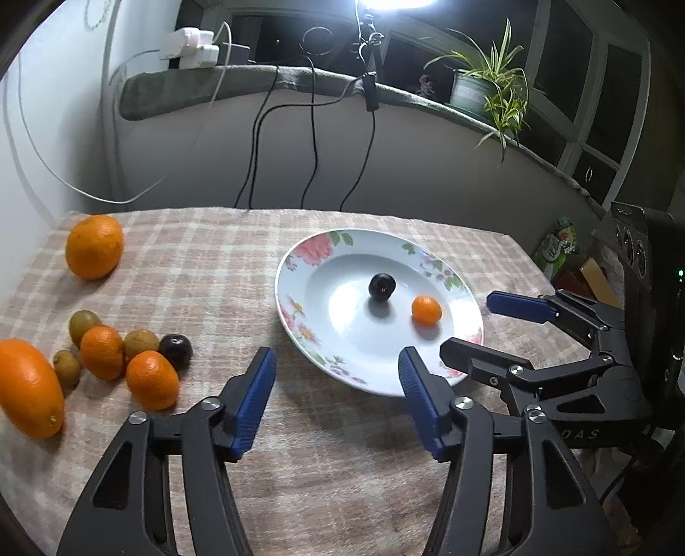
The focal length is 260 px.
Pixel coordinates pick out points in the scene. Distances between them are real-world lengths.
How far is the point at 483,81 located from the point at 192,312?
0.648 meters

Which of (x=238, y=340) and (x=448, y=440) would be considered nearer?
(x=448, y=440)

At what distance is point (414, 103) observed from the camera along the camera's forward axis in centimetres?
37.1

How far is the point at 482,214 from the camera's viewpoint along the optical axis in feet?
1.869

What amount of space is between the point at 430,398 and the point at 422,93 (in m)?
1.241

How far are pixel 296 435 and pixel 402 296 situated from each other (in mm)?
159

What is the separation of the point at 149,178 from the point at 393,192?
1.579ft

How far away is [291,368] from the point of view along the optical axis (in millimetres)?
177

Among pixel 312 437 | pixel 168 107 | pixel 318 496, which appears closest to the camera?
pixel 318 496

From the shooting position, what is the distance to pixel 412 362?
0.102 m

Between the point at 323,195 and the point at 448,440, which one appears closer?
the point at 448,440

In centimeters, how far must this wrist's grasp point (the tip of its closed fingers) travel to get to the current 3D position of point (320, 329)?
6.0

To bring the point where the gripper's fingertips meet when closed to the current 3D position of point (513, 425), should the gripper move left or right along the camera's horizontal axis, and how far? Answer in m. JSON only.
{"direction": "right", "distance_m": 0.059}

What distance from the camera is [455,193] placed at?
0.519 metres

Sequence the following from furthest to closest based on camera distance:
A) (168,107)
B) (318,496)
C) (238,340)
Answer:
(168,107), (238,340), (318,496)

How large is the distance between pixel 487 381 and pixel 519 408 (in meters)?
0.033

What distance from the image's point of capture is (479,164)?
473 mm

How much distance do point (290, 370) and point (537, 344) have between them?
0.274 m

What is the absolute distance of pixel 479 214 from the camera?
56.8 cm

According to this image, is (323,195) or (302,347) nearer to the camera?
(302,347)

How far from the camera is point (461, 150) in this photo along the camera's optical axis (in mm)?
448

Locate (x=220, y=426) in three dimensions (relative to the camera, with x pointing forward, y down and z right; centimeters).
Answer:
(6.8, 4.5, -3.7)

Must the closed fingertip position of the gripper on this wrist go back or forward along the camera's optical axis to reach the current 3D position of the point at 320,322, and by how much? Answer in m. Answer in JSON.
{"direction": "forward", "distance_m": 0.066}

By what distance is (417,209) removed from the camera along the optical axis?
1.757 ft

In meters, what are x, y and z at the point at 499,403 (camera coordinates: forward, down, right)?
(0.177, 0.101, 0.138)

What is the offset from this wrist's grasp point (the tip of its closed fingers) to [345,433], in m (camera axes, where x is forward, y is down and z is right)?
(0.017, 0.059, 0.005)

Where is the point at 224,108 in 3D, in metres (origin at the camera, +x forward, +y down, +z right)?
(0.327, -0.285, -0.182)
